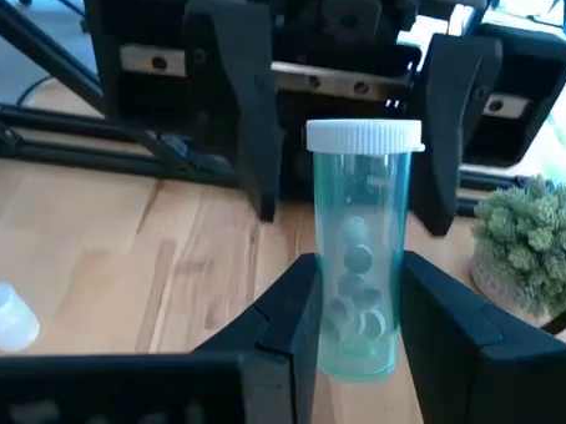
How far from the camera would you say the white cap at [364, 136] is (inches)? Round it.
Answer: 4 inches
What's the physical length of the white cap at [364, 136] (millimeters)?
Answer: 26 millimeters
